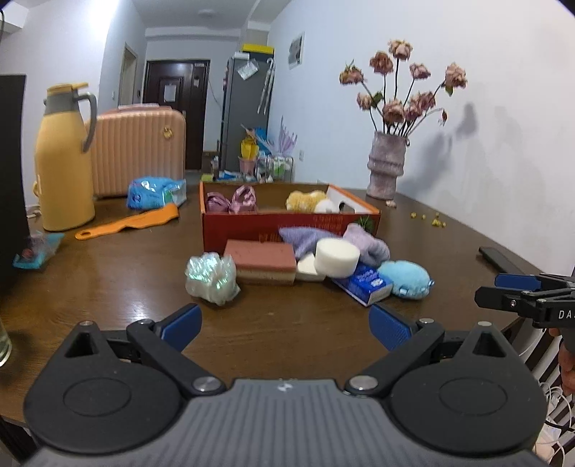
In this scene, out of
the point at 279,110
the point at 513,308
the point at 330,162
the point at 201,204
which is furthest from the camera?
the point at 279,110

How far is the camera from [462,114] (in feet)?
2.404

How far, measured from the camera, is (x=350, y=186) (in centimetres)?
152.7

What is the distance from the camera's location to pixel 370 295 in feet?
1.075

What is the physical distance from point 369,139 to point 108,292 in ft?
4.462

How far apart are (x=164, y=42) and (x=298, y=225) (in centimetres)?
511.1

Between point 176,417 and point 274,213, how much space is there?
0.388 m

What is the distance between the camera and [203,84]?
409.7cm

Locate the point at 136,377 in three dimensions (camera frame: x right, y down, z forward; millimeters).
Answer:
(-38, 35, 54)

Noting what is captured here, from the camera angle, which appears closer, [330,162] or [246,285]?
[246,285]

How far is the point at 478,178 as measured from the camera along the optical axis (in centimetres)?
71.9

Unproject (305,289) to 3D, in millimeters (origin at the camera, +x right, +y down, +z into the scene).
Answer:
(25, 68, 364)

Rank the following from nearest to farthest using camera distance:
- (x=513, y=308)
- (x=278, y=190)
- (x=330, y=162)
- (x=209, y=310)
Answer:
(x=513, y=308) < (x=209, y=310) < (x=278, y=190) < (x=330, y=162)

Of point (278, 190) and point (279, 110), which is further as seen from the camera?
point (279, 110)

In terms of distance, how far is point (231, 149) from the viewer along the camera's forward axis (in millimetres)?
3157

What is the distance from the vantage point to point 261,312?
1.015ft

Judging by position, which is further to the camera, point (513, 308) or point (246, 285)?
point (246, 285)

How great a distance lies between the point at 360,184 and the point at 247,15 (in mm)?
3602

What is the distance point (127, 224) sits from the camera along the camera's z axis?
47.9 centimetres

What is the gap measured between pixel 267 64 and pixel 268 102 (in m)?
0.514

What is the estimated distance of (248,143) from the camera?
2.850m

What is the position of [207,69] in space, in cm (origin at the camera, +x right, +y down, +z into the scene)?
(-142.7, -306.6, 397.9)

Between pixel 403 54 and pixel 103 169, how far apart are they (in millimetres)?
922
